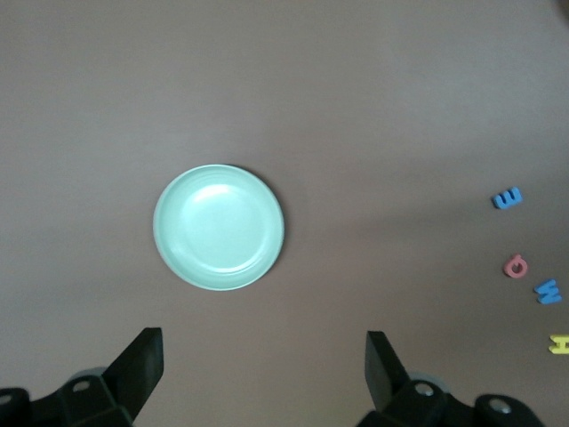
(1) My fingers vs the mint plate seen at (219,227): how far apart, left to right?
(1) 10 cm to the left
(2) 10 cm to the right
Solution: 1
(2) In the direction the gripper is pointing, how far off is the mint plate?
(1) 84 cm
(2) 18 cm
(3) 9 cm
(4) 39 cm
Solution: 4
(3) gripper cam: up or down to line up with the mint plate?
(1) up
(2) down
Solution: 1
